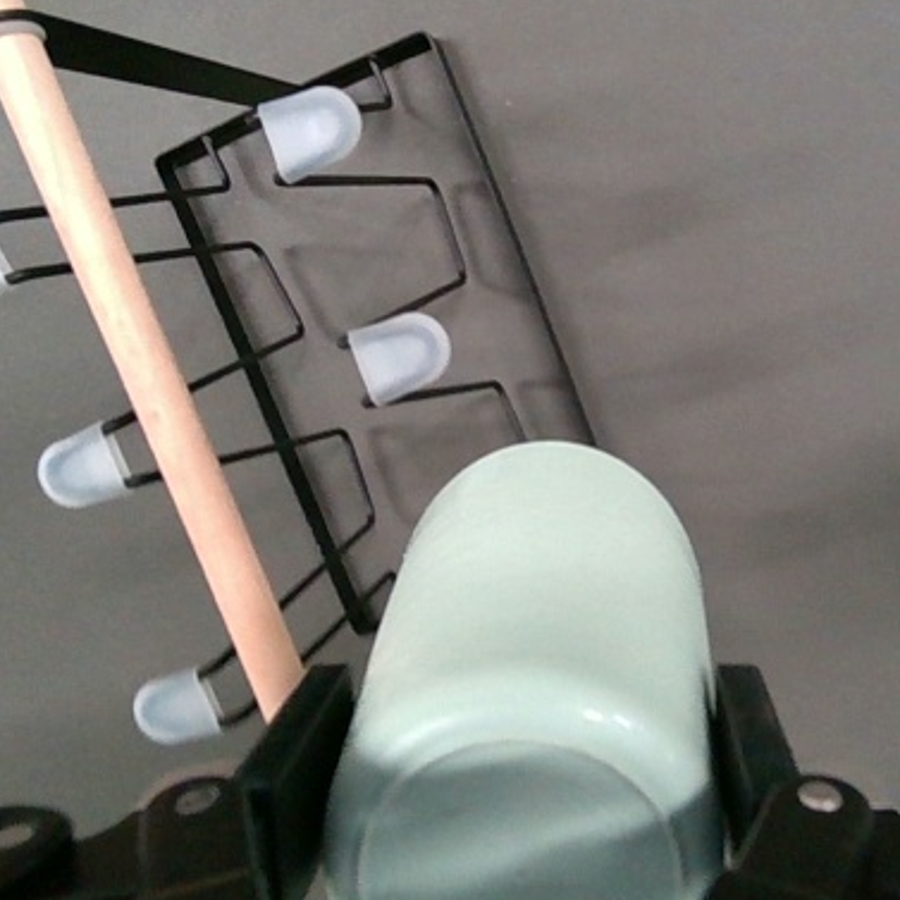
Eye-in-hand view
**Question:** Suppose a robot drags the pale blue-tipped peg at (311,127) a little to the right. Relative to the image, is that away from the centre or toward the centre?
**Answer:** toward the centre

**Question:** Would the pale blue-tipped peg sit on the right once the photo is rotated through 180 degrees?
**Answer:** yes

